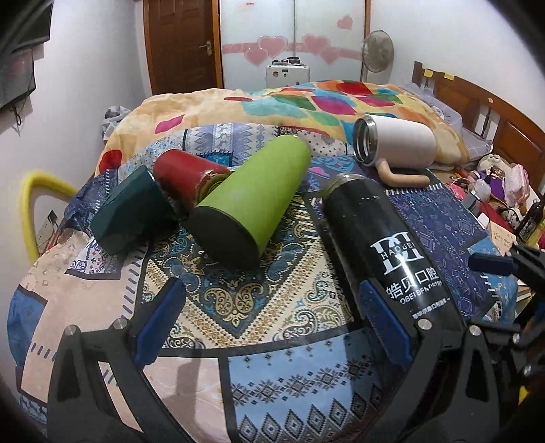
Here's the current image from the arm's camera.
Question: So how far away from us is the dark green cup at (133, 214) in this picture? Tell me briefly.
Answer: In this image, the depth of the dark green cup at (133, 214) is roughly 0.166 m.

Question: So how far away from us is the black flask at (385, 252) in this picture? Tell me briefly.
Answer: In this image, the depth of the black flask at (385, 252) is roughly 0.112 m.

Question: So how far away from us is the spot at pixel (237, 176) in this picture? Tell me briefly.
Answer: In this image, the depth of the spot at pixel (237, 176) is roughly 0.172 m.

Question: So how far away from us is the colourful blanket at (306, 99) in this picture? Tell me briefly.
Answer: In this image, the depth of the colourful blanket at (306, 99) is roughly 0.664 m.

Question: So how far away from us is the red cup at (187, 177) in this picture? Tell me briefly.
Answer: In this image, the depth of the red cup at (187, 177) is roughly 0.195 m.

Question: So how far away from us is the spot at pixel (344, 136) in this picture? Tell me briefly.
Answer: In this image, the depth of the spot at pixel (344, 136) is roughly 0.543 m.

